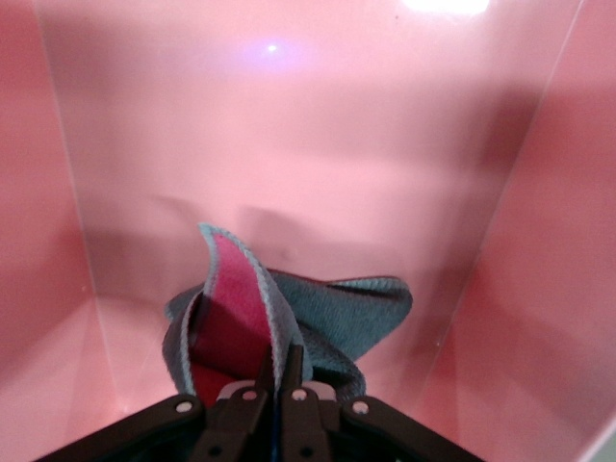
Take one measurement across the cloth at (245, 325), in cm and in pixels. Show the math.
Real size ~ 11.7 cm
Edge pixels: (167, 303), (358, 357)
Apparent size = sqrt((358 - 167)**2 + (357 - 303)**2) = 198 px
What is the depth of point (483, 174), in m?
0.19
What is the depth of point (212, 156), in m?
0.18
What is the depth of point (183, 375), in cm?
15.7
